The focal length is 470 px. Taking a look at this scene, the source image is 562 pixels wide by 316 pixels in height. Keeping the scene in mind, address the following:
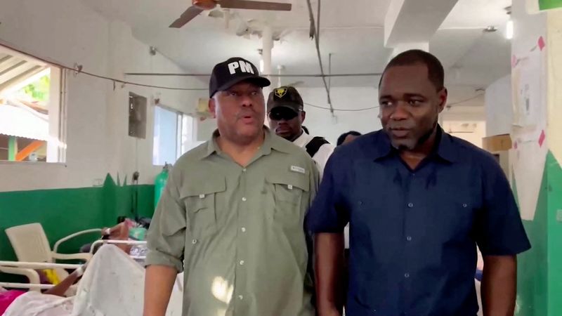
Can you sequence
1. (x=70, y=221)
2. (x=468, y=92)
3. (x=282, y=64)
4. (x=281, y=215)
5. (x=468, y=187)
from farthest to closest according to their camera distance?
(x=468, y=92), (x=282, y=64), (x=70, y=221), (x=281, y=215), (x=468, y=187)

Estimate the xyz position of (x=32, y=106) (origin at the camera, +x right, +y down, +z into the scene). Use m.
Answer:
(-2.61, -0.54, 4.93)

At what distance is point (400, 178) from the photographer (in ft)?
4.15

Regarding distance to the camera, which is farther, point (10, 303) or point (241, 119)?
point (10, 303)

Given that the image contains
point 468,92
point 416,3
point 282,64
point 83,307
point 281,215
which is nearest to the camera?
point 281,215

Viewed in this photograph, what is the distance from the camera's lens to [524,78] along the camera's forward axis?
1.46 m

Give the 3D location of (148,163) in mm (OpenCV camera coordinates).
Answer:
(-2115, 95, 7504)

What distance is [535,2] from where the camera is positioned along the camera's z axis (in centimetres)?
129

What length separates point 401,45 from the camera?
18.3ft

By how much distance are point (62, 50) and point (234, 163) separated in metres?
4.23

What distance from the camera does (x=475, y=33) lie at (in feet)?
21.3

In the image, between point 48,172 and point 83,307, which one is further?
point 48,172

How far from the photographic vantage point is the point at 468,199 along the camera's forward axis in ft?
3.96

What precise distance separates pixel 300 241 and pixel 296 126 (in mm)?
1020

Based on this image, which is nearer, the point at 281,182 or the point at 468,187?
the point at 468,187

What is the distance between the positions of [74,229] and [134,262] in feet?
10.2

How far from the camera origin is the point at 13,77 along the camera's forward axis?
4.63 meters

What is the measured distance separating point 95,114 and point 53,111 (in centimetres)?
73

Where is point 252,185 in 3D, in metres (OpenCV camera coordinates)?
(-0.09, 0.09, 1.50)

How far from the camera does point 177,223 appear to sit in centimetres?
153

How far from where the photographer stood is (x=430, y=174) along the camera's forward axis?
1.25m

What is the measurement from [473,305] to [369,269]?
11.1 inches

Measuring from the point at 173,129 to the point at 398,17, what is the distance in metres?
5.67
